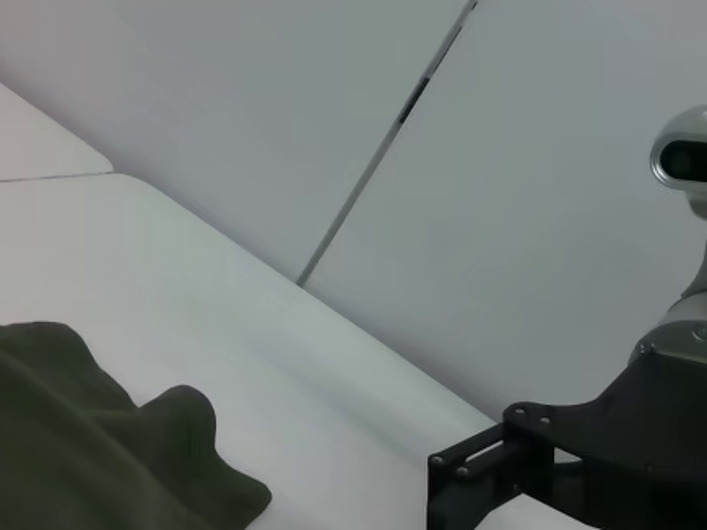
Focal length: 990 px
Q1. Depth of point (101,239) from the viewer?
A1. roughly 63.7 cm

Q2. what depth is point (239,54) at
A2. roughly 76.4 cm

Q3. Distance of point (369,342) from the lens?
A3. roughly 75.3 cm

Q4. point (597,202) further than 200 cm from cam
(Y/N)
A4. N

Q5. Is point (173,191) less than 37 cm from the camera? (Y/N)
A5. N

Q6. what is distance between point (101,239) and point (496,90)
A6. roughly 30.5 cm

